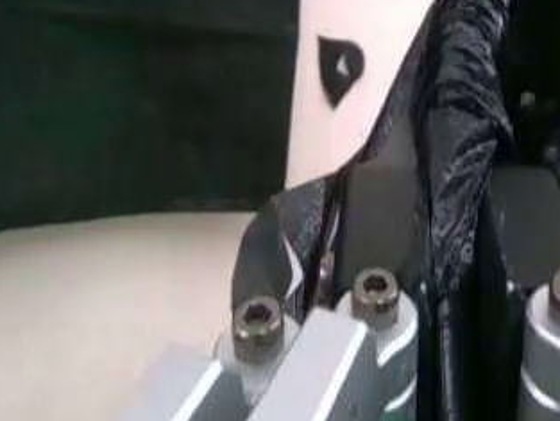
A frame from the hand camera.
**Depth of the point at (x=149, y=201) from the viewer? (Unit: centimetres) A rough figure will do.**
Looks like 45 cm.

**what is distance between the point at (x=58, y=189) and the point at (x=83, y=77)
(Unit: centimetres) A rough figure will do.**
~6 cm

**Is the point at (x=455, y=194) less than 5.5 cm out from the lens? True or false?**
False.

